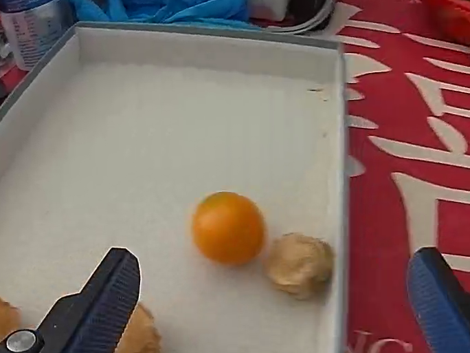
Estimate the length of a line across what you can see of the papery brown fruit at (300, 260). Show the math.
Real size ≈ 2.6 cm
Edge pixels: (286, 293), (311, 237)
Size in pixels = √((311 − 286)² + (293 − 237)²) = 61 px
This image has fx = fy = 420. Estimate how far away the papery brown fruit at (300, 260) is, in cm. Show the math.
Depth = focal length × real size / size in pixels = 420 × 2.6 / 61 = 17.9 cm
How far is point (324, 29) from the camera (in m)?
0.374
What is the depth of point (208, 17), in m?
0.317
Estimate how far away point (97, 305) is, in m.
0.084
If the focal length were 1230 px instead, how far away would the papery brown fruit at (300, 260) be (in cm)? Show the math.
Depth = focal length × real size / size in pixels = 1230 × 2.6 / 61 = 52.4 cm
